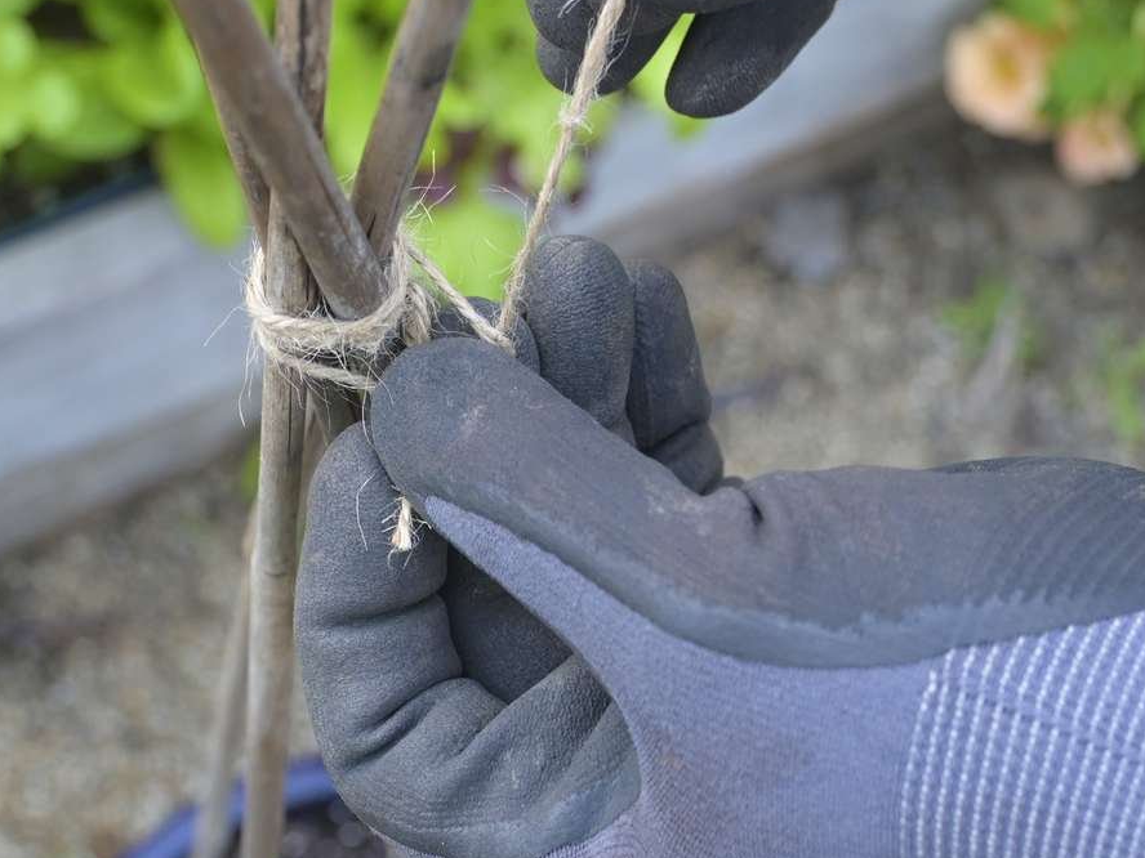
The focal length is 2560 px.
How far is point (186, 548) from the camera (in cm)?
134.8
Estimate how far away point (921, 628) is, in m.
0.767
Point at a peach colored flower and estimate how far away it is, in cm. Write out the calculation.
Location: (998, 76)
Opposite edges: (974, 21), (1028, 141)
Span in pixels = sqrt((1028 - 974)^2 + (141 - 21)^2) = 132 px
Actual span ≈ 7.0 cm
Distance = focal length * actual span / span in pixels = 2560 * 7.0 / 132 = 135.8 cm
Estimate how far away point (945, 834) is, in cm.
77.8
